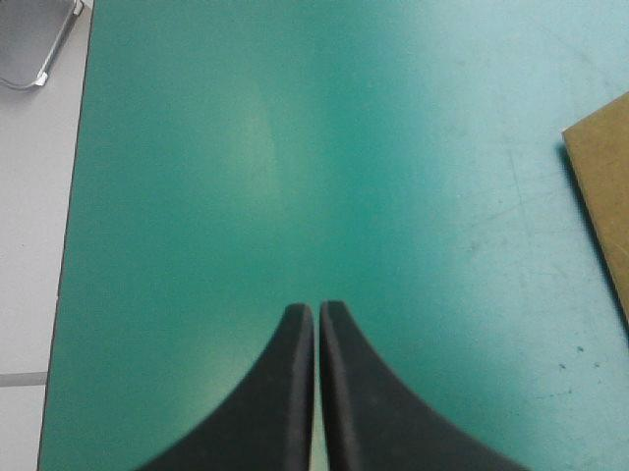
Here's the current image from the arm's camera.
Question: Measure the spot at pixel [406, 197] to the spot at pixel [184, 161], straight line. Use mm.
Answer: It comes to 181 millimeters.

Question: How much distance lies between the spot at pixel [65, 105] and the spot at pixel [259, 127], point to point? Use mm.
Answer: It's about 1567 millimeters.

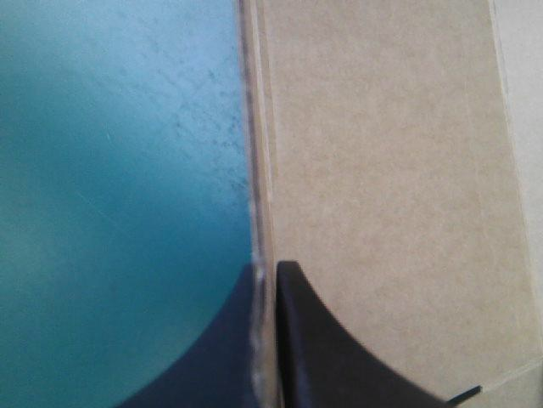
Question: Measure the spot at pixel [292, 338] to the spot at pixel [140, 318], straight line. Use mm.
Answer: It comes to 224 millimeters.

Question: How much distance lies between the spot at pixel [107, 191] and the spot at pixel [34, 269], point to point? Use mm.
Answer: It's about 72 millimeters.

